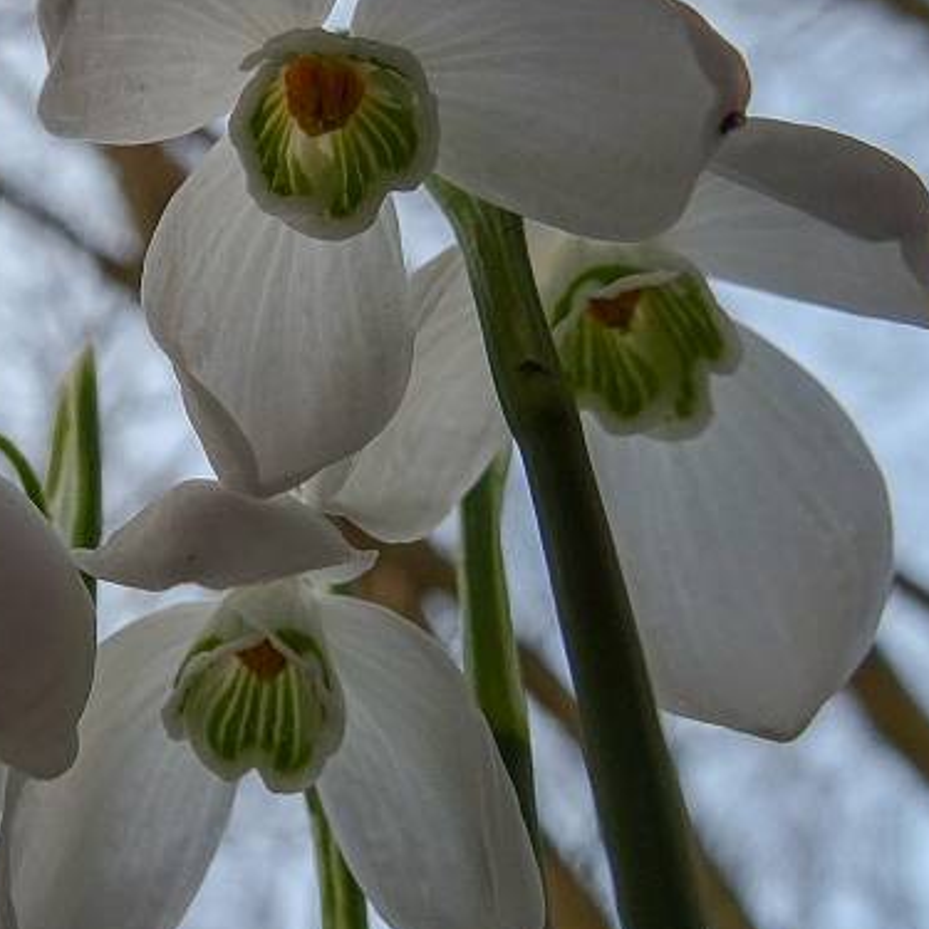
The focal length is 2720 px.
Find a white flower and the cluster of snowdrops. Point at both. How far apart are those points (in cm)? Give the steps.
White flower: pixel (362, 125), depth ≈ 12.3 cm
Cluster of snowdrops: pixel (286, 439), depth ≈ 11.6 cm
Difference in the image plane ≈ 1.5 cm
Depth difference = 12.3 − 11.6 = 0.7 cm
Distance = √(difference in the image plane² + depth difference²) = √(1.5² + 0.7²) = 1.7 cm
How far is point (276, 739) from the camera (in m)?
0.130
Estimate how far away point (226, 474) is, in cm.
11.1
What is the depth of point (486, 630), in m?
0.119
